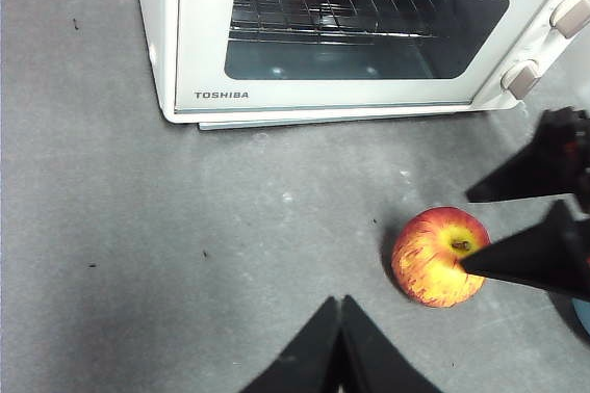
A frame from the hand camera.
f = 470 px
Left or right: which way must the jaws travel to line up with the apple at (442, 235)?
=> Right.
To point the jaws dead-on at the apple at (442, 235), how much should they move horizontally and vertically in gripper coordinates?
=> Right: 7.4 cm, then down: 8.0 cm.
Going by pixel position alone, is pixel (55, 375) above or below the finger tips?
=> Below.
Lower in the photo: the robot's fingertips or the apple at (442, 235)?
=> The robot's fingertips.
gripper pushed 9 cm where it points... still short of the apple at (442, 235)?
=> Yes.
